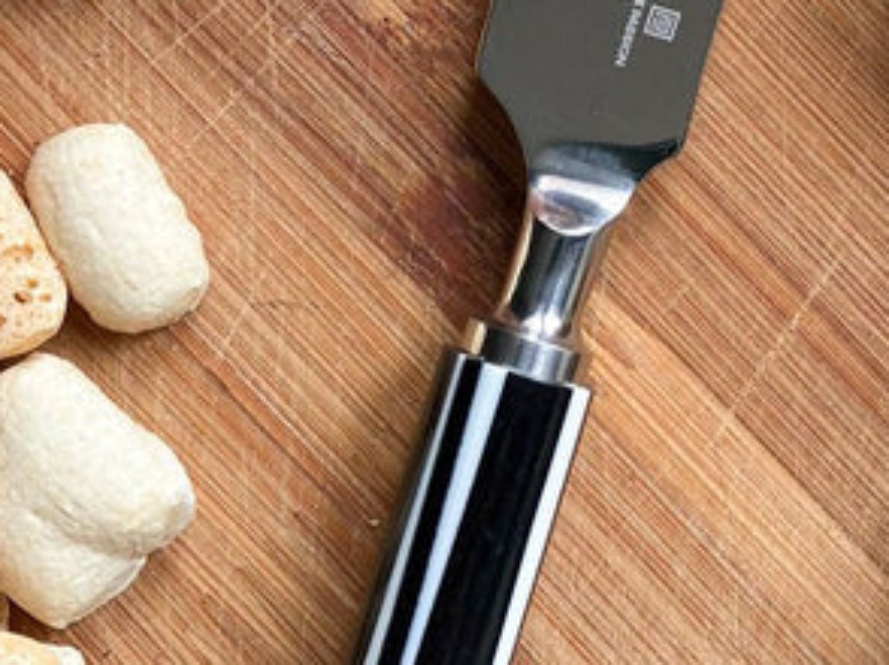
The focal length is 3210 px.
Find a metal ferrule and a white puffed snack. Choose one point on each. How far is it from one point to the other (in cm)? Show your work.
Metal ferrule: at (551, 273), depth ≈ 31.7 cm
White puffed snack: at (61, 491), depth ≈ 31.0 cm
Gap in the image plane ≈ 5.2 cm
Depth gap = 31.7 - 31.0 = 0.7 cm
Distance = sqrt(gap in the image plane^2 + depth gap^2) = sqrt(5.2^2 + 0.7^2) = 5.2 cm
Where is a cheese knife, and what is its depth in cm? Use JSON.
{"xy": [600, 131], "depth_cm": 31.9}
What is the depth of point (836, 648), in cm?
32.4
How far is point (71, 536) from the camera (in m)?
0.31
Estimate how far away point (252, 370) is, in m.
0.33
